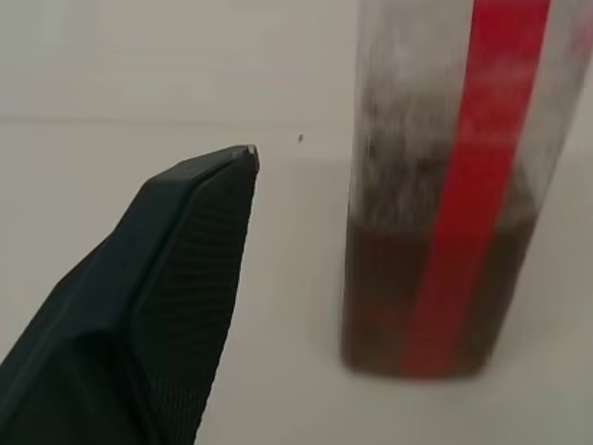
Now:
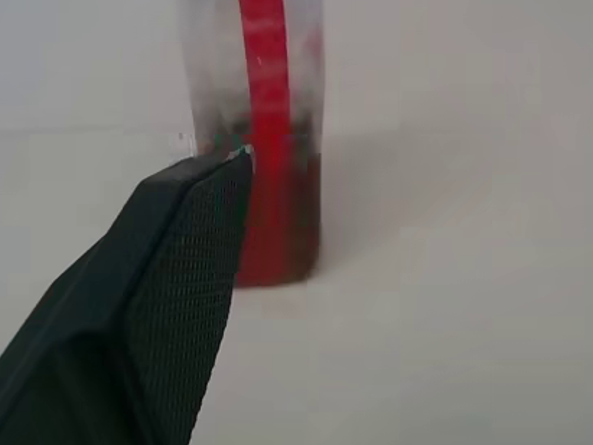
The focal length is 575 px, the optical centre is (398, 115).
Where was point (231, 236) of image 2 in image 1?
on the gripper
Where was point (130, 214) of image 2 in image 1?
on the gripper
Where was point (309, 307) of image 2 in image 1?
[472, 428]
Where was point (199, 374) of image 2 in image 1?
on the gripper
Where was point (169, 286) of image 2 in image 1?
on the gripper
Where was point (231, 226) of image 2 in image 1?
on the gripper
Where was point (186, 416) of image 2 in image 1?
on the gripper
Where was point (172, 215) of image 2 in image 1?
on the gripper
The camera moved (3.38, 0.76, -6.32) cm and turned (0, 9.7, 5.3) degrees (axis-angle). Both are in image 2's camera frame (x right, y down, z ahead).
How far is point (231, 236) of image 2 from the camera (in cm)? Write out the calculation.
In image 1: it moves with the camera, so can't triangulate
Estimated depth ~ 9.2 cm
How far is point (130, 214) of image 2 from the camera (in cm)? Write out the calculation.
In image 1: it moves with the camera, so can't triangulate
Estimated depth ~ 7.1 cm
